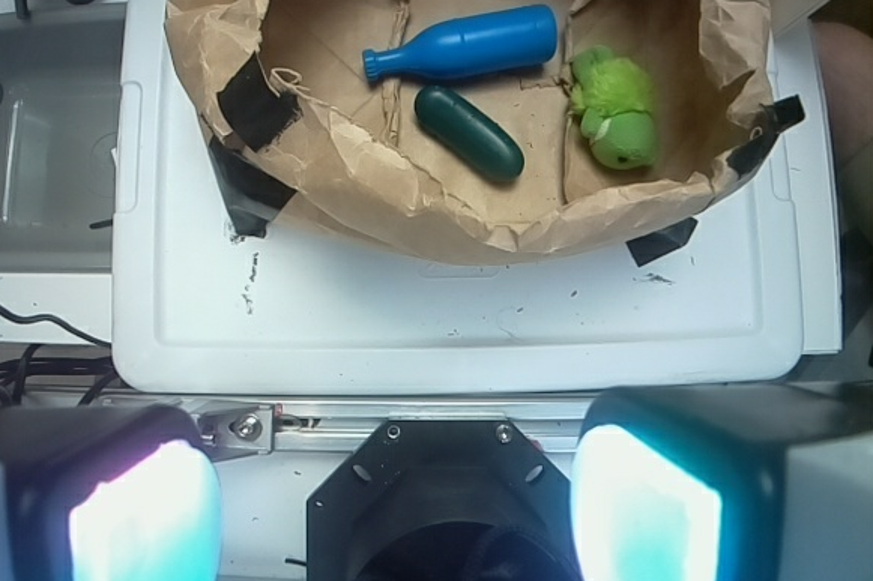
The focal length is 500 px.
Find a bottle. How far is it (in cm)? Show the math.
Location: (516, 36)
Edge pixels: (364, 65), (556, 31)
Apparent span = √((556 − 364)² + (65 − 31)²) = 195 px
Real span ≈ 10.9 cm
Distance = focal length × real span ÷ apparent span = 500 × 10.9 ÷ 195 = 27.9 cm
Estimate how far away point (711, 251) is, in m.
0.283
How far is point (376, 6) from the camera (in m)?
0.296
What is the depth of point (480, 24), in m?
0.272
